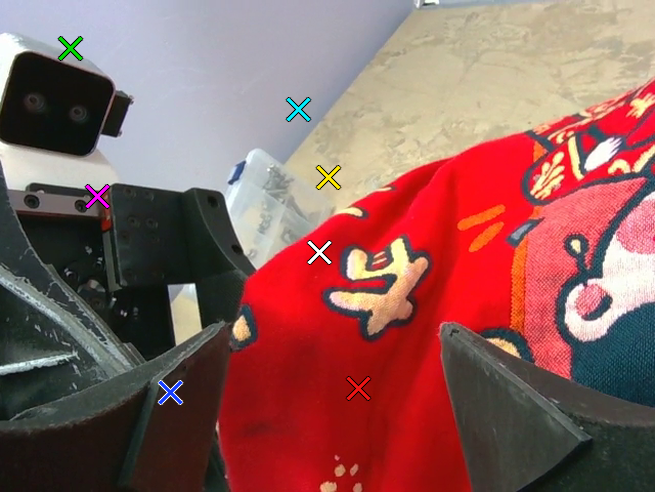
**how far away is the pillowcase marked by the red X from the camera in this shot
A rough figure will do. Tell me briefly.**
199 millimetres.

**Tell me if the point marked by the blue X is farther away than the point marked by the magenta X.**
No.

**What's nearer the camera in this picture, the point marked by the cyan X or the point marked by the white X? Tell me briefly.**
The point marked by the white X.

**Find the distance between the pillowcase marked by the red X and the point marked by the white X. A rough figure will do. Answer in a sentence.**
That's roughly 67 millimetres.

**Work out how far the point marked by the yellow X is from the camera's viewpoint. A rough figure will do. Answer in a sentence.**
It's 660 millimetres away.

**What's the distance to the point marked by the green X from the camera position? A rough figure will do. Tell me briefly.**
565 millimetres or so.

